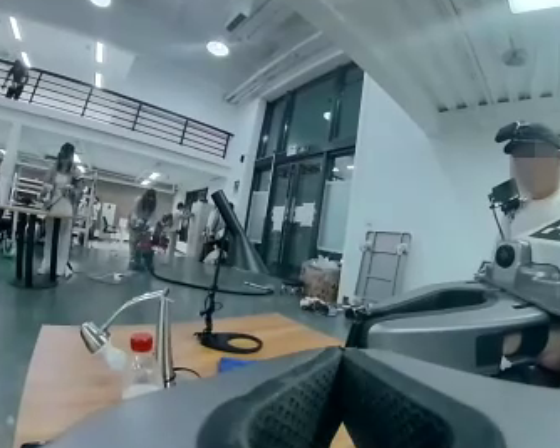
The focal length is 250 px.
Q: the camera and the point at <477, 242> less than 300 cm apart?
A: yes
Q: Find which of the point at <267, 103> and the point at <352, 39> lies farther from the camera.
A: point at <267, 103>
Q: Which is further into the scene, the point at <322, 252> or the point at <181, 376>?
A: point at <322, 252>
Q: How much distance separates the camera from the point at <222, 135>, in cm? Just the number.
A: 590
